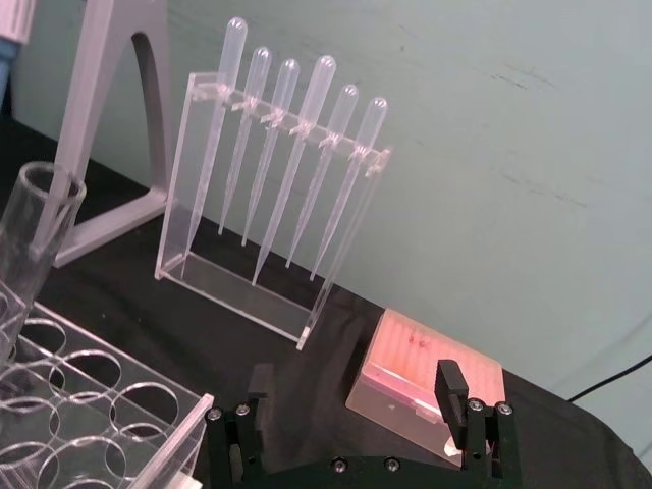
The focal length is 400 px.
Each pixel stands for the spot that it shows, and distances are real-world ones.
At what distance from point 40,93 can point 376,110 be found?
91.5cm

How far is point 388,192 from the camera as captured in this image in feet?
2.360

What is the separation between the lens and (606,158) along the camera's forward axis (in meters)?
0.605

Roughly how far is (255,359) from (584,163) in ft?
1.907

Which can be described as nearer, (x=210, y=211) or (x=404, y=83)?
(x=404, y=83)

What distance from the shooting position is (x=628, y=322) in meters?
0.690

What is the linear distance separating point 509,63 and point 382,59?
0.625ft

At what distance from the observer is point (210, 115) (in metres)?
0.315

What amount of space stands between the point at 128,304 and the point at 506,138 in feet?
1.913

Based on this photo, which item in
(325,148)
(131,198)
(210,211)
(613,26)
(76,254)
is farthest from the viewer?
(210,211)

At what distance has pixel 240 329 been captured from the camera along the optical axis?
1.179ft

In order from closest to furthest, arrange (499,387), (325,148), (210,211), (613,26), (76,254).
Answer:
(325,148), (499,387), (76,254), (613,26), (210,211)

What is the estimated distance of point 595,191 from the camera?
0.627 metres

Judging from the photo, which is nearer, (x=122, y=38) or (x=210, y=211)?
(x=122, y=38)

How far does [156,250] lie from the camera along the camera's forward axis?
1.345 ft

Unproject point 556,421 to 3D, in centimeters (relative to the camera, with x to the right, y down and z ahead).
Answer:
(23.6, 17.9, 40.5)

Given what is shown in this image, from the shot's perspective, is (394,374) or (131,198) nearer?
(394,374)

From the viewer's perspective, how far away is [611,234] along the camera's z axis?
644mm

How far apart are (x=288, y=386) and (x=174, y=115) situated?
654 millimetres

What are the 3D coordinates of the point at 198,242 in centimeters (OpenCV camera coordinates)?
(-14.1, -0.3, 44.6)

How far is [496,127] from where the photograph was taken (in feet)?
2.064

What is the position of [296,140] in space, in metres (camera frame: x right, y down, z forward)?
(-0.021, -0.080, 0.304)

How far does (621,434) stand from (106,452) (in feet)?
3.161
